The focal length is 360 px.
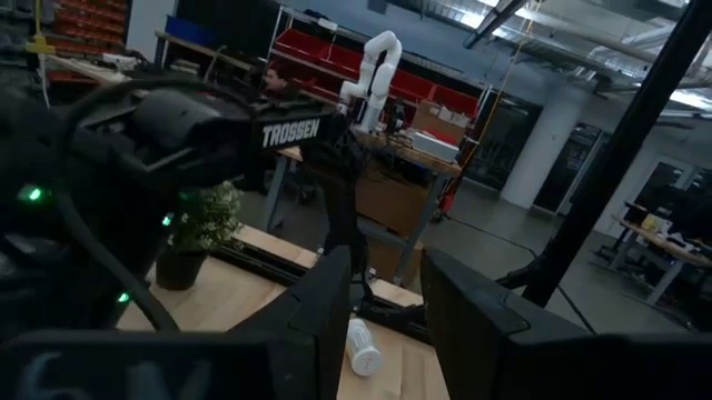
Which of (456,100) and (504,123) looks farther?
(504,123)

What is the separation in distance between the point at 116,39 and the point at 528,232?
20.171ft

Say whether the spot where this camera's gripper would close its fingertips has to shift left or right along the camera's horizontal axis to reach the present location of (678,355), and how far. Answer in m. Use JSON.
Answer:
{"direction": "right", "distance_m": 0.021}

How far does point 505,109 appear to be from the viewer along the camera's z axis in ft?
18.888

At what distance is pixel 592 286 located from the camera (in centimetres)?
445.1

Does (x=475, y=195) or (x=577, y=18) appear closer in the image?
(x=577, y=18)

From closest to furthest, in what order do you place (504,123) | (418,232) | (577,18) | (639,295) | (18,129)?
(18,129) → (418,232) → (577,18) → (639,295) → (504,123)

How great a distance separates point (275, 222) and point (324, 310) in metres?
2.938

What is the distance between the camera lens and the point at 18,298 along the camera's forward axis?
188 millimetres

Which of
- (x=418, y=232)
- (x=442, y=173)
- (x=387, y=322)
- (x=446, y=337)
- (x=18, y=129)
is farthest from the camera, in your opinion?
(x=418, y=232)

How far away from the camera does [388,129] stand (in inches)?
104.06

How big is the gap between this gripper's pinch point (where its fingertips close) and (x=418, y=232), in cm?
249.1

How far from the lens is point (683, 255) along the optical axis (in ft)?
13.852

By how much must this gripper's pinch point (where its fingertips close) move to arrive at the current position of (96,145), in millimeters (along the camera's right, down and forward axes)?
(-160, -53, 95)

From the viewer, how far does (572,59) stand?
16.839 ft

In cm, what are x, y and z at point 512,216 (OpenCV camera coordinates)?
(247.0, 20.3, 575.4)

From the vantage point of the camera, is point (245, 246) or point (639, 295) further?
point (639, 295)

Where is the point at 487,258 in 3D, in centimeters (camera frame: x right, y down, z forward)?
(146.3, 62.0, 405.3)

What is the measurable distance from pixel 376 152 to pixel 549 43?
3.889m

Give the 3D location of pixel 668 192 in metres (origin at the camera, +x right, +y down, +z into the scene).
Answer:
(4.607, -0.159, 5.294)

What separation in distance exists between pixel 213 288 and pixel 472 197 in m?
5.881

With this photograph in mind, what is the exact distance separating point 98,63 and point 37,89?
4.804 ft

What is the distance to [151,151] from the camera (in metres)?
0.227

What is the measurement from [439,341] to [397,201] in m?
2.515

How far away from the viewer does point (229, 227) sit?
60.2 centimetres

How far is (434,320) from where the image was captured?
0.094 metres

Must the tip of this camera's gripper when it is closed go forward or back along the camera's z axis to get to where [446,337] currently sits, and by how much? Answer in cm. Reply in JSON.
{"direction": "back", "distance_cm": 2.3}
